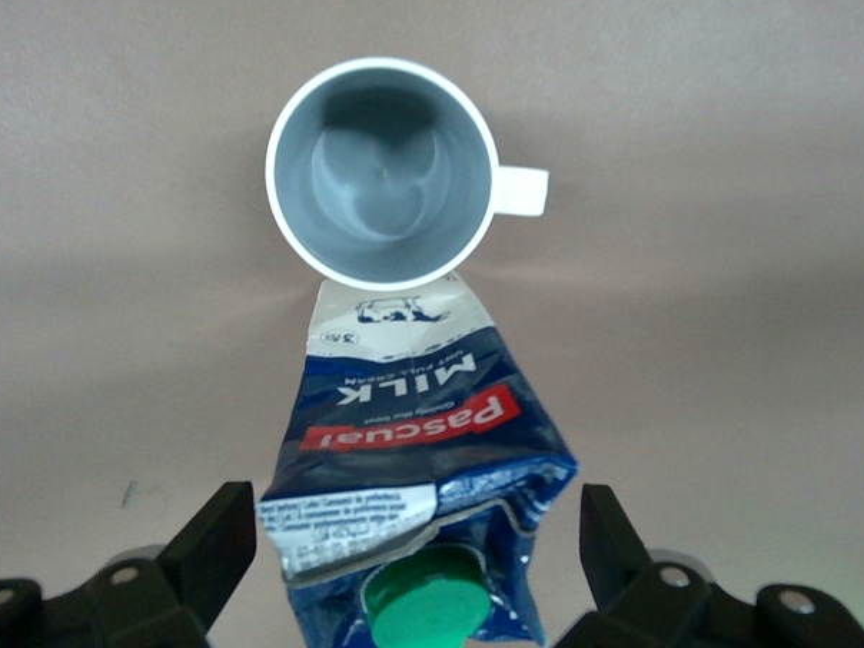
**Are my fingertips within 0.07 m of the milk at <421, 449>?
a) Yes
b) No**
a) Yes

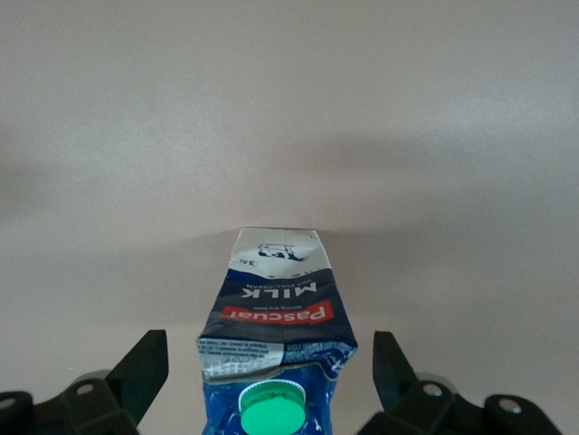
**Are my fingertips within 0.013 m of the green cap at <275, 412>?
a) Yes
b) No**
b) No

